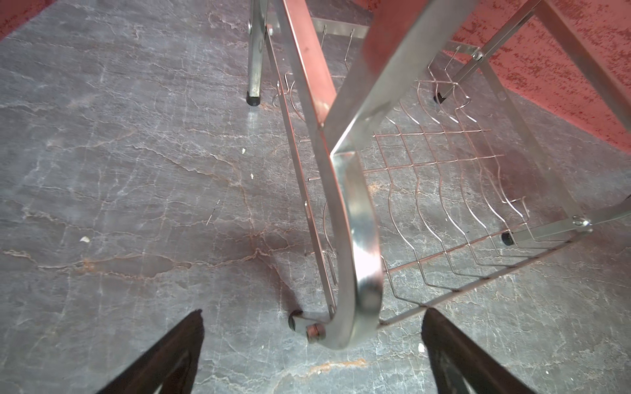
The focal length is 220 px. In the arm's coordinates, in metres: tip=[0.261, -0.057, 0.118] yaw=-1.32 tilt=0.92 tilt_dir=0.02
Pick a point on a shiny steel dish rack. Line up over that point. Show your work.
Shiny steel dish rack: pixel (355, 239)
Spot straight below the gripper: (273, 313)
Offset right in the image ≈ 0.003 m
Offset up in the image ≈ 0.025 m
Image right, in the arm's axes = (cos(yaw), sin(yaw)) = (cos(-1.32), sin(-1.32)) = (0.248, -0.969)
Image up, in the arm's axes = (-sin(yaw), cos(yaw)) = (0.969, 0.248)
Move = offset right × image right + offset up × image up = 0.003 × (0.248, -0.969) + 0.025 × (0.969, 0.248) = (0.025, 0.003) m
Goal = tip + move = (0.261, -0.057) + (0.025, 0.003) = (0.286, -0.054) m
Distance to move = √(0.025² + 0.003²) = 0.025 m
Lined up before moving (within 0.02 m)? 0.025 ≥ 0.02, so no
